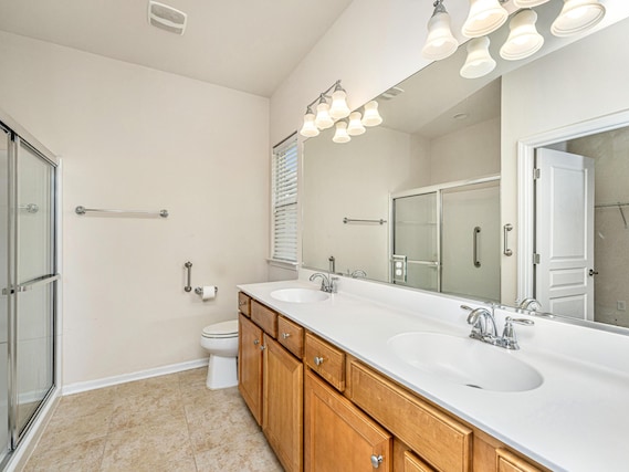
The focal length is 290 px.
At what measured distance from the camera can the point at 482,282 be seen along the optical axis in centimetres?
116

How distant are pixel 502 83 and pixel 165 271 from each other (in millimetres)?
2520

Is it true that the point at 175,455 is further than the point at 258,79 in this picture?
No

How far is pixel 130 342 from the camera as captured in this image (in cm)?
230

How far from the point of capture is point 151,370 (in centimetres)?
237

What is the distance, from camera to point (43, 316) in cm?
187

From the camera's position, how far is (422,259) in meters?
1.40

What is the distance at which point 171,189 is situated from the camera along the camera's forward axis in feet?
8.04

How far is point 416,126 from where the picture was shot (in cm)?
145

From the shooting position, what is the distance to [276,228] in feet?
9.27

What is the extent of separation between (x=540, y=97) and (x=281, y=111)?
6.92 feet

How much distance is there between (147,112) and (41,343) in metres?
1.88

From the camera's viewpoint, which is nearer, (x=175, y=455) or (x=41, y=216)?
(x=175, y=455)

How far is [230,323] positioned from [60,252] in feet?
4.46

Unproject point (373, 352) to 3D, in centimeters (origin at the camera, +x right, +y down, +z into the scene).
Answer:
(18, 36, 91)

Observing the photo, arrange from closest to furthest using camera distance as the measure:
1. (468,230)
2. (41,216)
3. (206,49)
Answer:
(468,230), (41,216), (206,49)

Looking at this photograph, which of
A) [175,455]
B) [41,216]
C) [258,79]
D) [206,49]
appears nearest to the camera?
[175,455]

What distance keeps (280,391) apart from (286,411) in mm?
92

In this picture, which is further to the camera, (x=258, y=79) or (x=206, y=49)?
(x=258, y=79)

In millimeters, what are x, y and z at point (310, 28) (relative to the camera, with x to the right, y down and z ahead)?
(-37, -1427, 2003)

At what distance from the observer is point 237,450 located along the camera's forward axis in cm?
157

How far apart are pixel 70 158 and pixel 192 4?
1410 mm

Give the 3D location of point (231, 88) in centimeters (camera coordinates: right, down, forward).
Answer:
(-79, -139, 272)
